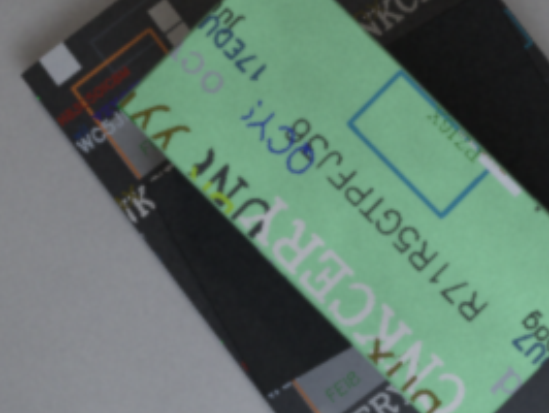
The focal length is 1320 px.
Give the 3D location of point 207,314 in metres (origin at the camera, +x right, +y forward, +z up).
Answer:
(-0.024, 0.480, -0.039)

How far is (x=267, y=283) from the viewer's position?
448 millimetres

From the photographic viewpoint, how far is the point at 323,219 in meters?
0.365

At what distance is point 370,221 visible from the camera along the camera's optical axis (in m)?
0.364

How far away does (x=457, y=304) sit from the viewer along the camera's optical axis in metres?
0.362

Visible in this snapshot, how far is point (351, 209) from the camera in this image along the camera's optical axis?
0.364 metres

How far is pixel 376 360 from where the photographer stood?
14.35 inches

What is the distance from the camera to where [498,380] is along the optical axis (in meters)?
0.362

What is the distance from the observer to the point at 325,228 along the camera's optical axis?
1.198 feet

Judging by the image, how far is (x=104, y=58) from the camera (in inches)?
18.97
